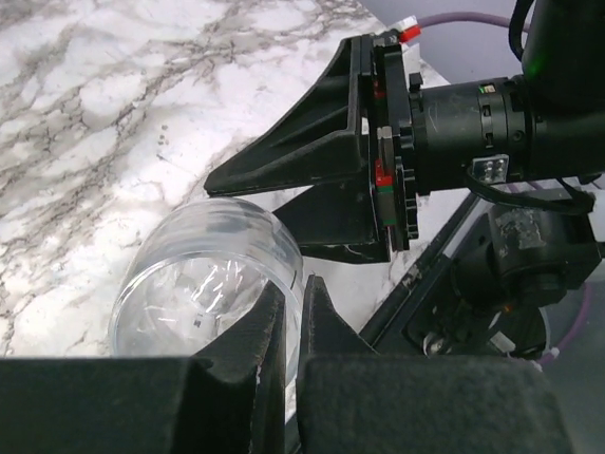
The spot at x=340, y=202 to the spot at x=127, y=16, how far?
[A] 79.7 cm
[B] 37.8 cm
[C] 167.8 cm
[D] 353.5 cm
B
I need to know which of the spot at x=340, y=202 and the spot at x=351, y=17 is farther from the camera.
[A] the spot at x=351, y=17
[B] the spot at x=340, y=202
A
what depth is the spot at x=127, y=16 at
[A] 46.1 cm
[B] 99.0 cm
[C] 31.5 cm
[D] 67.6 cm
A
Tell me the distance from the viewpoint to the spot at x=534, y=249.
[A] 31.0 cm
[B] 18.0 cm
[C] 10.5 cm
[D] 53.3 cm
A
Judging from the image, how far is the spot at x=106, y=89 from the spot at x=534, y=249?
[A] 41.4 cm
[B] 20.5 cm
A
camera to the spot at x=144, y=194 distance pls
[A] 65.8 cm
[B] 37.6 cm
B
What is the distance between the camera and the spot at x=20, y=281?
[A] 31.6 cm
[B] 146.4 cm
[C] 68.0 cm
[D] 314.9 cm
A
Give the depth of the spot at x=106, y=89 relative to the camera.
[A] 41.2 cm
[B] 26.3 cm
A
